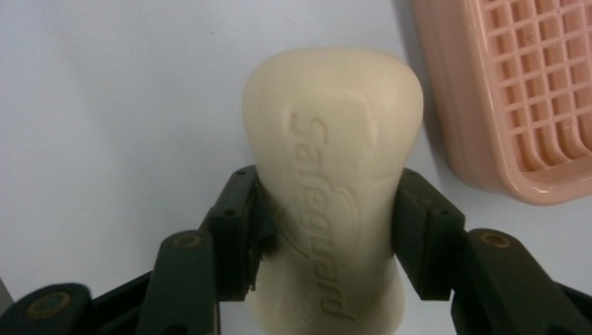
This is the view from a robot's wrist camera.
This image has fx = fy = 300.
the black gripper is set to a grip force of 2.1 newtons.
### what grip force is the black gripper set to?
2.1 newtons

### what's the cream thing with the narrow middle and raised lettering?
it's a bar of soap.

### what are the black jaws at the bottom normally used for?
gripping and holding things

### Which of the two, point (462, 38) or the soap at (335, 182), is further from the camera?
Point (462, 38).

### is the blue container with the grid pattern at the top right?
there's a container with a grid pattern at the top right, but it's pink, not blue.

